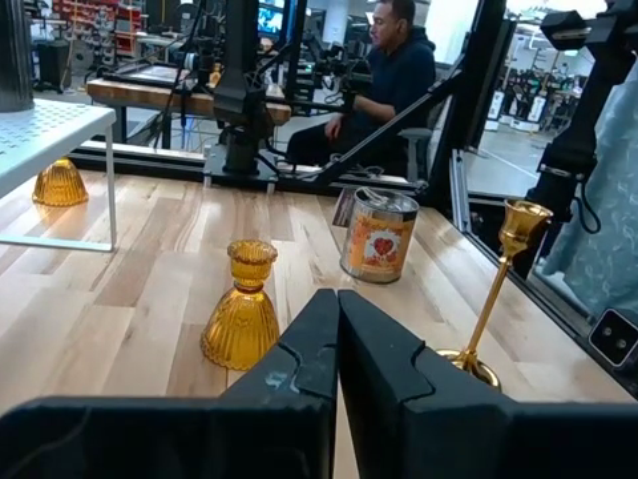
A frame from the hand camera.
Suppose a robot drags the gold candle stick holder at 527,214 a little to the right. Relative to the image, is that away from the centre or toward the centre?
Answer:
away from the centre
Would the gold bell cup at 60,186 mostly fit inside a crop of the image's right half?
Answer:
no
